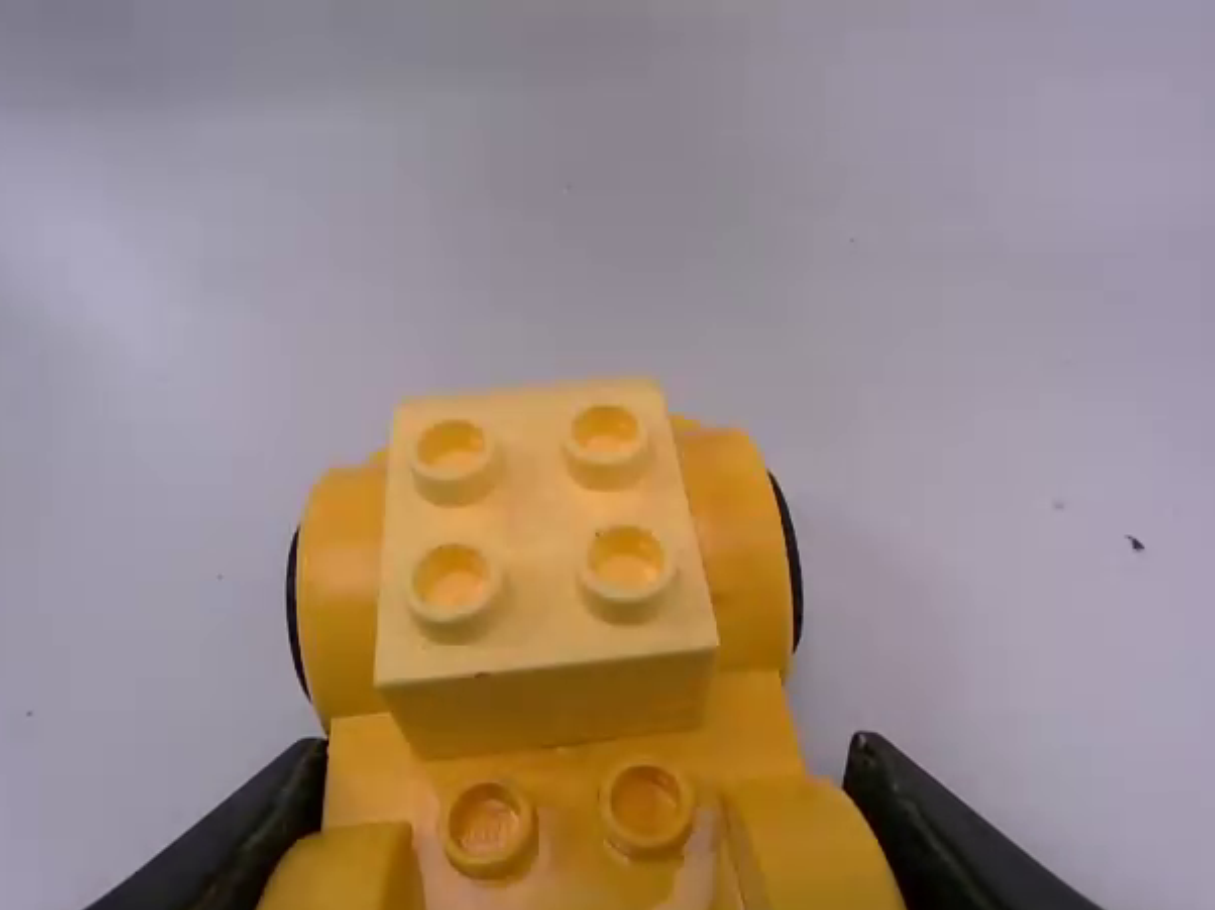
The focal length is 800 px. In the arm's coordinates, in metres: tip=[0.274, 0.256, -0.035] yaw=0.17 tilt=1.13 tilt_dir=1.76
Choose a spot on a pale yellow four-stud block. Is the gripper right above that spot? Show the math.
Pale yellow four-stud block: pixel (543, 529)
Going straight down, the gripper lands at: (595, 783)
Offset right in the image: about -0.004 m
Offset up in the image: about 0.014 m
Image right, in the arm's axes = (cos(yaw), sin(yaw)) = (cos(0.17), sin(0.17)) = (0.986, 0.169)
Image up, in the arm's axes = (-sin(yaw), cos(yaw)) = (-0.169, 0.986)
Move = offset right * image right + offset up * image up = -0.004 * (0.986, 0.169) + 0.014 * (-0.169, 0.986) = (-0.006, 0.013) m
Target = tip + move = (0.274, 0.256) + (-0.006, 0.013) = (0.268, 0.269) m
Length of the move = sqrt((-0.006)^2 + 0.013^2) = 0.014 m
Lined up (within 0.02 m)? 0.014 < 0.02, so yes
